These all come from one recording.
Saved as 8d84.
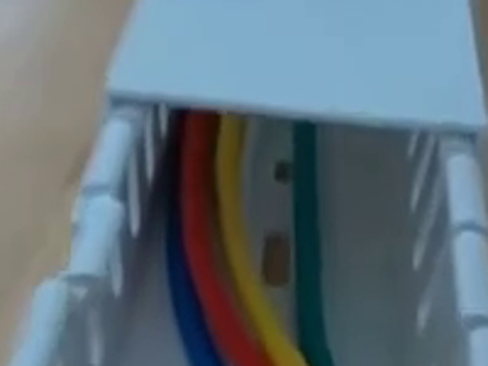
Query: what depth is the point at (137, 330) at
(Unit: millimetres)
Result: 132 mm
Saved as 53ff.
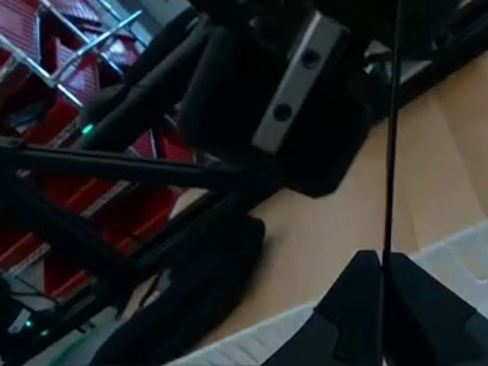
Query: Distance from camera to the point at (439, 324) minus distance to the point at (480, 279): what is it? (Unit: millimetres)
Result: -127 mm
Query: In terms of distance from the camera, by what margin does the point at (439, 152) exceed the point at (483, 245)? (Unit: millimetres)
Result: 139 mm
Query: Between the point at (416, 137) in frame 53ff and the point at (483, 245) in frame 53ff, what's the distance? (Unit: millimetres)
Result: 188 mm
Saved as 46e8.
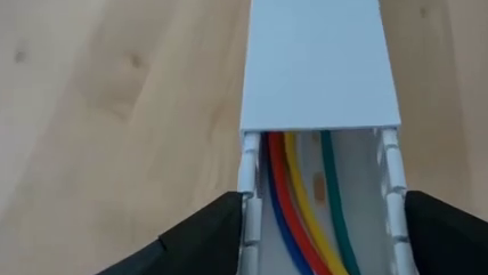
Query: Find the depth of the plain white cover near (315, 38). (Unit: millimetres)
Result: 124 mm
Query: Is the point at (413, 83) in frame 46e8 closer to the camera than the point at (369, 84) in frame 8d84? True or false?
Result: false
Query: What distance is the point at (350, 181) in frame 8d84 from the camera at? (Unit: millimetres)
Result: 165 mm
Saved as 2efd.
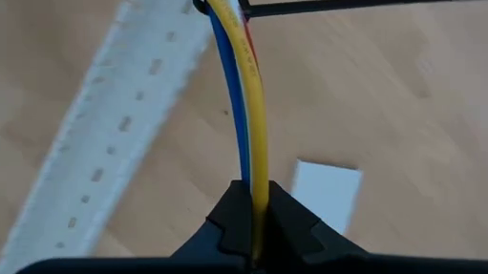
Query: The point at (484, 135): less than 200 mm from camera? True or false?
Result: false
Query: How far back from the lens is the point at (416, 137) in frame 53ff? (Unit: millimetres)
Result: 355 mm
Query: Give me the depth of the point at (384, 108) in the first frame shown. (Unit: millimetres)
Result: 110 mm
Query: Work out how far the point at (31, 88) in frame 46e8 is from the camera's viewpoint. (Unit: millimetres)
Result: 221 mm
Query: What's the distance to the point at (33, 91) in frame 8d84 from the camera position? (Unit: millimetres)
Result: 188 mm
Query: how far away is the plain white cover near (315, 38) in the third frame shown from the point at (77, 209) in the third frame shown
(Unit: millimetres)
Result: 131 mm
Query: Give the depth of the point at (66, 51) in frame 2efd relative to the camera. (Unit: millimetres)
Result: 225 mm
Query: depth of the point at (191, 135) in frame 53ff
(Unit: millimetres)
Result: 168 mm
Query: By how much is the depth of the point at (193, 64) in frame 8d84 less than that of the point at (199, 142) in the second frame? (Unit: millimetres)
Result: 53 mm
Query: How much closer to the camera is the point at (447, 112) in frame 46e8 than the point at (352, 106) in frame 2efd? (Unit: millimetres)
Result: 58 mm
